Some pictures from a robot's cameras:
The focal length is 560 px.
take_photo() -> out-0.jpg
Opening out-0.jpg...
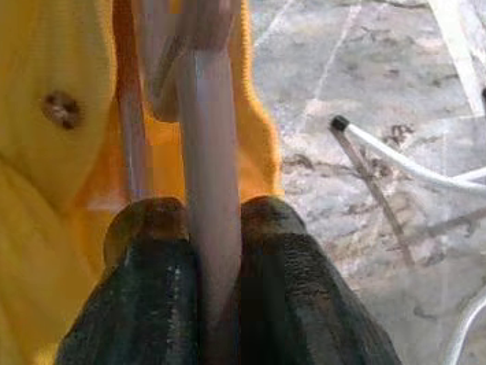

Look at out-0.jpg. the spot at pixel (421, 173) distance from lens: 1029 millimetres
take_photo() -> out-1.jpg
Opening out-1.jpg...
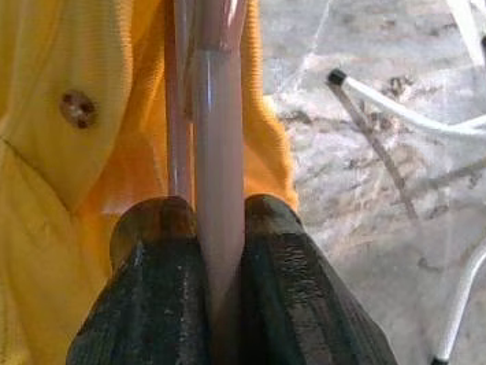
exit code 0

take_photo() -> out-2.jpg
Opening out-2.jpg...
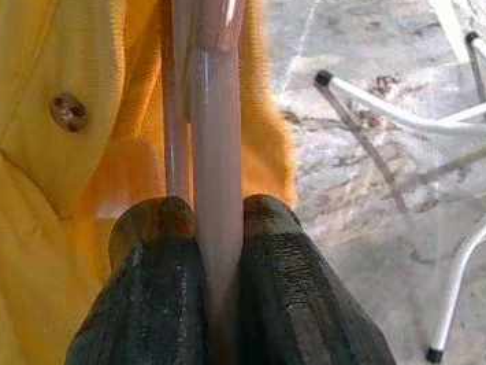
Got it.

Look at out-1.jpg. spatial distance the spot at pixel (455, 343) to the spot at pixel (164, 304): 1111 millimetres
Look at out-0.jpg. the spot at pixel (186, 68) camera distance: 77 millimetres
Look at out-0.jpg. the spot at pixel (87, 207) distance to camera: 164 millimetres
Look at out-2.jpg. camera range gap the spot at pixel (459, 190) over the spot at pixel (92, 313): 1130 millimetres
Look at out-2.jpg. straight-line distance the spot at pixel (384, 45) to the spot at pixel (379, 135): 209 millimetres
